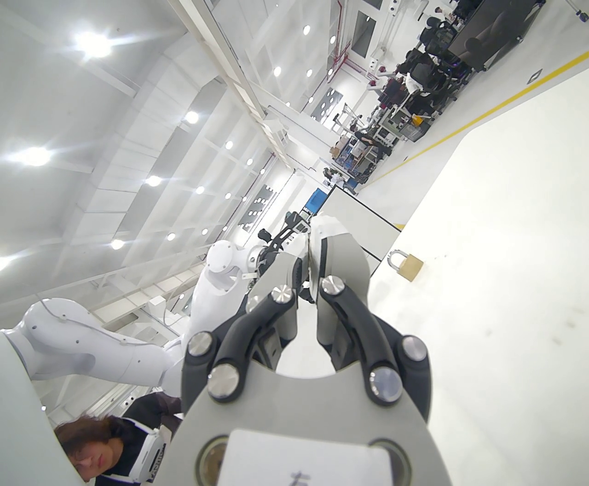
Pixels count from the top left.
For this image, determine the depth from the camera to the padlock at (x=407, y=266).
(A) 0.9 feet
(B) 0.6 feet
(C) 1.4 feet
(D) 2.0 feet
C
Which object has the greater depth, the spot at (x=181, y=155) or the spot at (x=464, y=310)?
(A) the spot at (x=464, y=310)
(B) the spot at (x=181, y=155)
B
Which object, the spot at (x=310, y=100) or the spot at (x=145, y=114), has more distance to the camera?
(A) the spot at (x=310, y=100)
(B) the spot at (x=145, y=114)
A
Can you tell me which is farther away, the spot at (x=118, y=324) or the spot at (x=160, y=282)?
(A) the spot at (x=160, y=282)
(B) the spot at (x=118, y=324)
A
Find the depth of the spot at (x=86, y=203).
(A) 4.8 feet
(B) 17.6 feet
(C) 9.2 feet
C
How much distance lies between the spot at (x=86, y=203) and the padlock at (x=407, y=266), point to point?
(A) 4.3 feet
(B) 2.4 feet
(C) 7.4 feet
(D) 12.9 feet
D
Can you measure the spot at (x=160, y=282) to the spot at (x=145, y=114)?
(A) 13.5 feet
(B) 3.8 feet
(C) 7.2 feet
A
